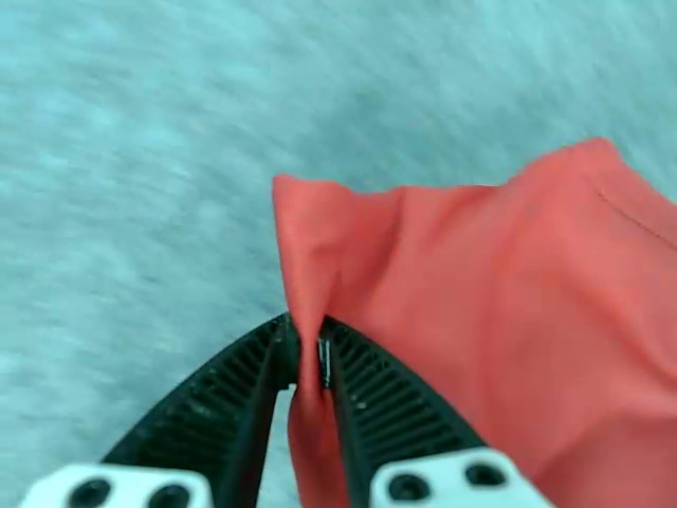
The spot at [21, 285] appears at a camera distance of 21.3 centimeters.
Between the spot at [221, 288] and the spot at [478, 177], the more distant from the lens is the spot at [478, 177].
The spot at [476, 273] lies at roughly 17.3 centimeters from the camera.
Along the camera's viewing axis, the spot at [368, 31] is 25.7 centimeters out.
